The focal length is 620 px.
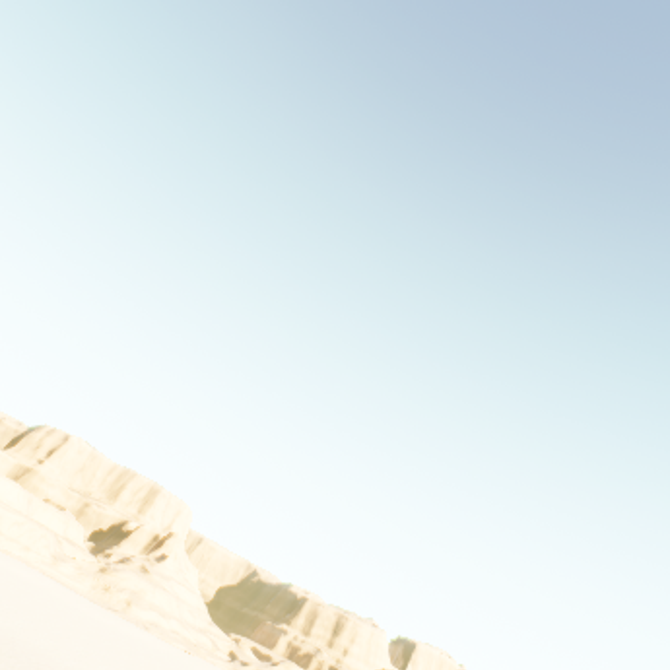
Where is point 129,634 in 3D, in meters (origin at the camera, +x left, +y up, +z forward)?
(21.65, -31.38, 72.96)

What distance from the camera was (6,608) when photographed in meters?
40.1

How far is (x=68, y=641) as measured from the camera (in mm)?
40532

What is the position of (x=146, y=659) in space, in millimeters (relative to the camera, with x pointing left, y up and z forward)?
(15242, -26298, 56426)

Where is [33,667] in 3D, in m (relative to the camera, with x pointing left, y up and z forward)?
(11.68, -12.78, 27.17)

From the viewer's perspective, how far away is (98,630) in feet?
193

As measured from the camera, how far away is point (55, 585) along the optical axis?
77.4m

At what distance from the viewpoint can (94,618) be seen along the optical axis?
6928cm

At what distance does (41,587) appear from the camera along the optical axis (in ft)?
232

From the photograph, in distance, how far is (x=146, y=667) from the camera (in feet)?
165

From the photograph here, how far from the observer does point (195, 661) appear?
268 feet

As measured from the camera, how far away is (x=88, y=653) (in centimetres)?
4009
